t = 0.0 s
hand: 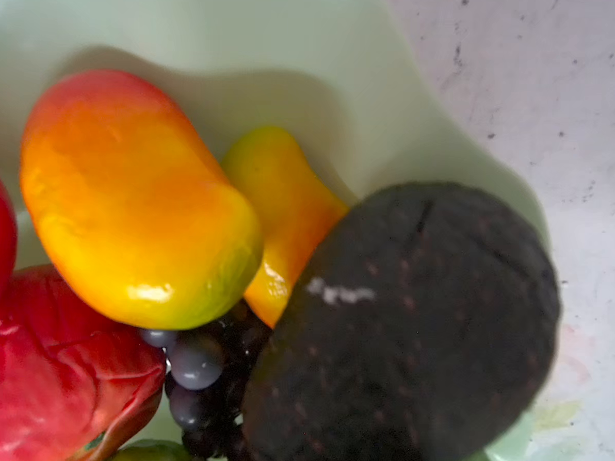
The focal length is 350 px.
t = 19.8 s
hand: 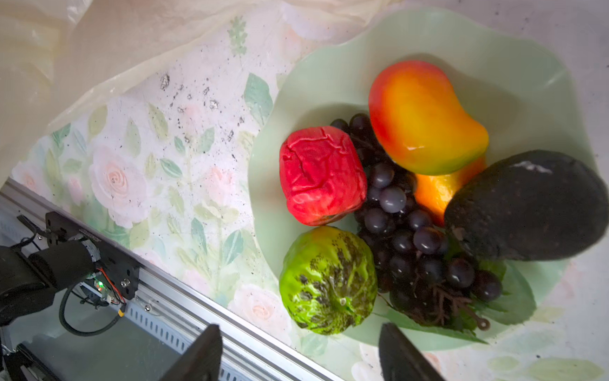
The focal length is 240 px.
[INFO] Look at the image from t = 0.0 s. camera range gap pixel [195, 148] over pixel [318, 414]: 1.3 inches
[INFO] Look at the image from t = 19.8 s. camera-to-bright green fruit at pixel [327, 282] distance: 5.8 inches
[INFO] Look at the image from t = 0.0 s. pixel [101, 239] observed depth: 3.0 inches
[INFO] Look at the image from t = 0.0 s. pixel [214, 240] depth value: 3.2 inches
